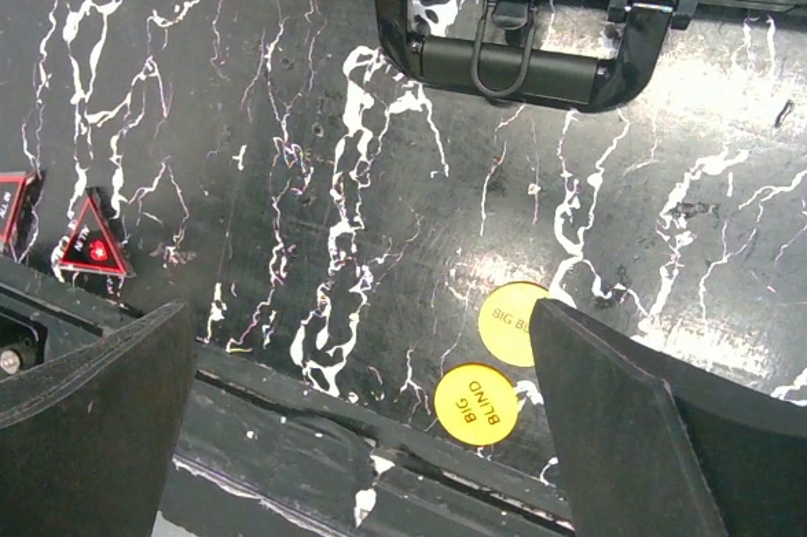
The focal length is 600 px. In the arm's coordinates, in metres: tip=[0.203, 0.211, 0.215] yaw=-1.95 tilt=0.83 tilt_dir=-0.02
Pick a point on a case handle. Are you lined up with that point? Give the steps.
Case handle: pixel (554, 80)
Spot straight below the gripper: (491, 230)
Error right in the image ≈ 0.033 m
Error up in the image ≈ 0.079 m
Image right, in the arm's axes = (cos(yaw), sin(yaw)) = (cos(-1.95), sin(-1.95)) = (-0.370, -0.929)
Image up, in the arm's axes = (-sin(yaw), cos(yaw)) = (0.929, -0.370)
Move = error right * image right + error up * image up = 0.033 * (-0.370, -0.929) + 0.079 * (0.929, -0.370) = (0.061, -0.060) m
Goal = tip + move = (0.203, 0.211) + (0.061, -0.060) = (0.264, 0.151) m
Distance to move = sqrt(0.061^2 + (-0.060)^2) = 0.086 m
Lined up (within 0.02 m)? 0.086 >= 0.02, so no
